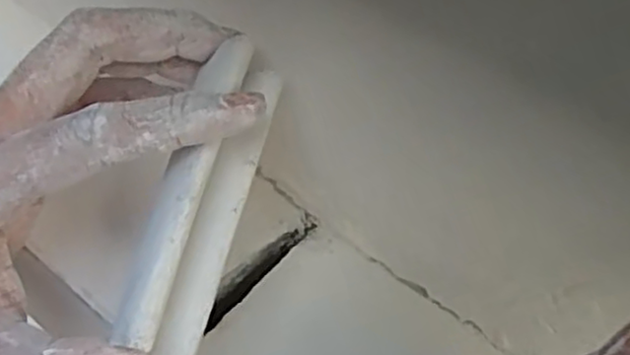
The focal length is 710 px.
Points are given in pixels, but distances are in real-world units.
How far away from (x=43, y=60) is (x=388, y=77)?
10.8 cm

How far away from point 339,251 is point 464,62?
9.9 cm

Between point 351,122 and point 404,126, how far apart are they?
0.075 ft

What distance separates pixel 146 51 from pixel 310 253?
0.327 ft

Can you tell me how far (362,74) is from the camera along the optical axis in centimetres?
23.5

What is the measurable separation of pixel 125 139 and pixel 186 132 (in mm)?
17

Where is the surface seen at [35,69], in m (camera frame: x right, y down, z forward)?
(-0.088, -0.034, 0.217)

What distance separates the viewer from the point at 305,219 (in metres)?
0.29

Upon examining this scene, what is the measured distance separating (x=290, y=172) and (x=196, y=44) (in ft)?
0.23

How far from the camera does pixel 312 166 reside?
0.27 m

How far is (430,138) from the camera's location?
0.753 ft

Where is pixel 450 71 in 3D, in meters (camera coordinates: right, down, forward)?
(0.037, -0.029, 0.209)

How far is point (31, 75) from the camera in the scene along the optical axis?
21.7 centimetres

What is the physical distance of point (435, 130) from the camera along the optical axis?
8.94 inches

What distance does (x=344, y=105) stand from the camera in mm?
249

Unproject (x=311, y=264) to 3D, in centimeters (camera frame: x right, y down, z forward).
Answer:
(-0.2, 3.3, 27.2)

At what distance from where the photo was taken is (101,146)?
19.5 cm

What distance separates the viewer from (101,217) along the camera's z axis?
0.27m
